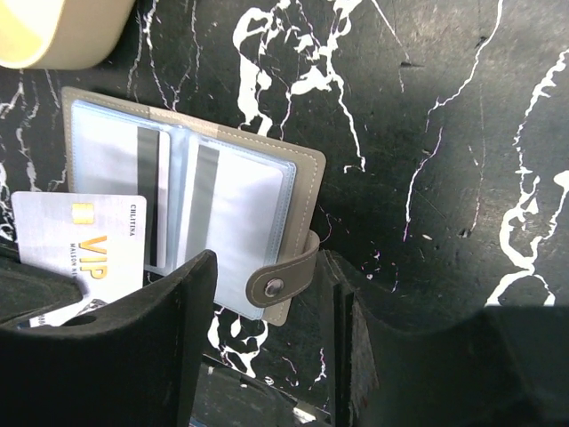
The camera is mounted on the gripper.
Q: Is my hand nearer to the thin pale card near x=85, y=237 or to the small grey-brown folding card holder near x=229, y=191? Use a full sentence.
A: Looking at the thin pale card near x=85, y=237 and the small grey-brown folding card holder, the one closer to the robot's fingers is the small grey-brown folding card holder.
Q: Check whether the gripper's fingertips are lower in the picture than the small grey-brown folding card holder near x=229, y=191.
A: Yes.
